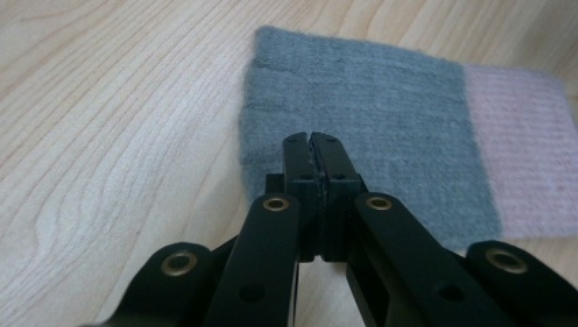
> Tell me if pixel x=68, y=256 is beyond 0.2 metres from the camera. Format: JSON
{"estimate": false}
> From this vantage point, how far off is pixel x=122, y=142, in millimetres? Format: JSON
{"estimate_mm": 126}
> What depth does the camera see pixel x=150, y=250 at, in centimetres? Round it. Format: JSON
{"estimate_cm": 12}
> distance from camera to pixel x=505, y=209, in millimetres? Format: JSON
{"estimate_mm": 139}
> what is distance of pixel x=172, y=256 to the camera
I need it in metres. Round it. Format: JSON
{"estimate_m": 0.06}
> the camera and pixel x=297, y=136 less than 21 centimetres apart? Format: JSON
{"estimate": true}
